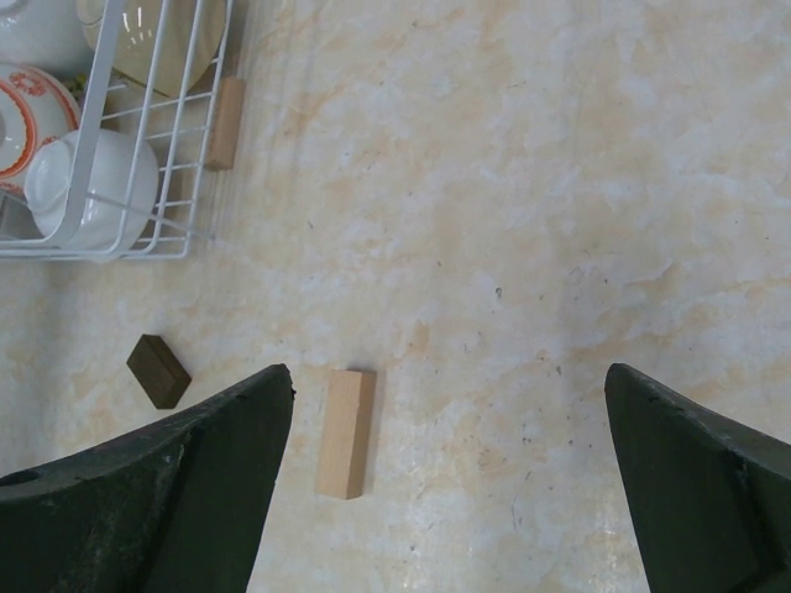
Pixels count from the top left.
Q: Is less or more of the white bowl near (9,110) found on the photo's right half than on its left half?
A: less
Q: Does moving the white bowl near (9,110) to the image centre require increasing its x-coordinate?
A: yes
